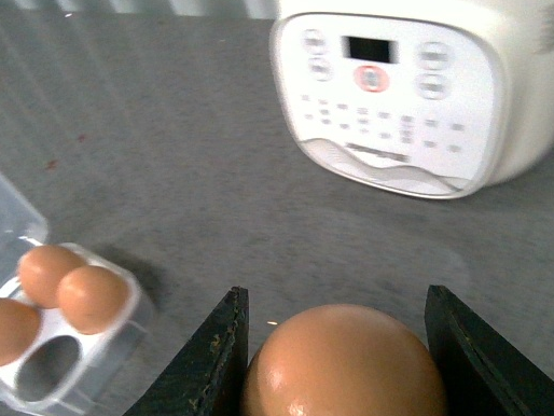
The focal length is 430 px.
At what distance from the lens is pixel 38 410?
25.9 centimetres

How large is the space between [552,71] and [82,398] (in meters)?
0.336

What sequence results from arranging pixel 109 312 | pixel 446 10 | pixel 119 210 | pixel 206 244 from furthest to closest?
pixel 119 210 > pixel 206 244 > pixel 109 312 > pixel 446 10

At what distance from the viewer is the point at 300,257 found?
316 millimetres

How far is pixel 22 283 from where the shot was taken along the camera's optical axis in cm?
30.7

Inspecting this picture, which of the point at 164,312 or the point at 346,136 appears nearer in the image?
the point at 346,136

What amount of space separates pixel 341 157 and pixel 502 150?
10.9cm

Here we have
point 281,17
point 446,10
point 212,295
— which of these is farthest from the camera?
point 212,295

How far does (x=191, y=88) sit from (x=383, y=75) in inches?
12.87

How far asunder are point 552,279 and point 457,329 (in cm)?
22.6

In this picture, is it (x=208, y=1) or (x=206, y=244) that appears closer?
(x=206, y=244)

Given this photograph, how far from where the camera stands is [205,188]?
1.291 feet

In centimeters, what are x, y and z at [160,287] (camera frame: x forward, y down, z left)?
(33.3, 6.1, 9.0)

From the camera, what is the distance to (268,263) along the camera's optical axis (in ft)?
1.048

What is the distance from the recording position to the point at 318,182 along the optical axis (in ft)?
1.185

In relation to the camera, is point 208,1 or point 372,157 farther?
point 208,1

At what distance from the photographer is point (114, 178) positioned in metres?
0.441

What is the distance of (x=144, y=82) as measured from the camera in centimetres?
55.6

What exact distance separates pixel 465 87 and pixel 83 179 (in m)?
0.380

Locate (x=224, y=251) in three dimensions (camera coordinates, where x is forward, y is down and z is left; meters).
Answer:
(0.338, 0.034, 0.041)

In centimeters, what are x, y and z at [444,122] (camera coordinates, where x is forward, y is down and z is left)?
(24.3, -4.9, -9.6)

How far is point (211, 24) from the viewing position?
624 millimetres
